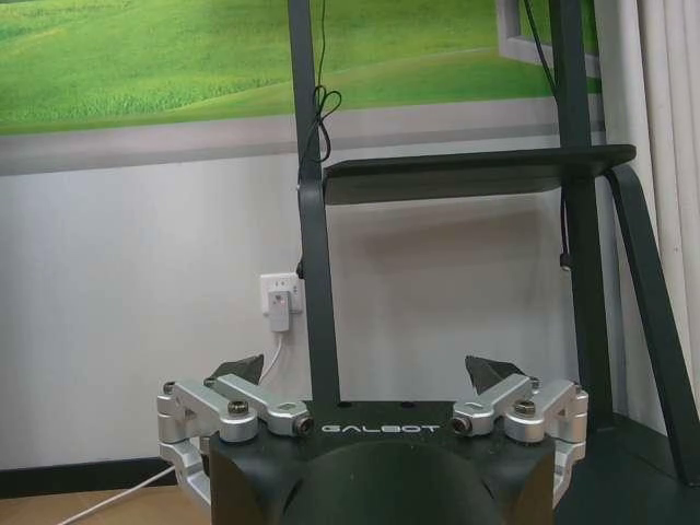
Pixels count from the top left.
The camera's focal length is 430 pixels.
> Looking at this photo, is the spot at (305,106) or the spot at (427,335) farther from where the picture was taken?
The spot at (427,335).
> Quick one: depth of the spot at (35,243) in inches?
About 35.9 inches.
> Can you measure the spot at (45,79) to the spot at (422,57) in inches?
About 32.1 inches.
> the depth at the spot at (420,22) in inches?
About 36.6 inches.
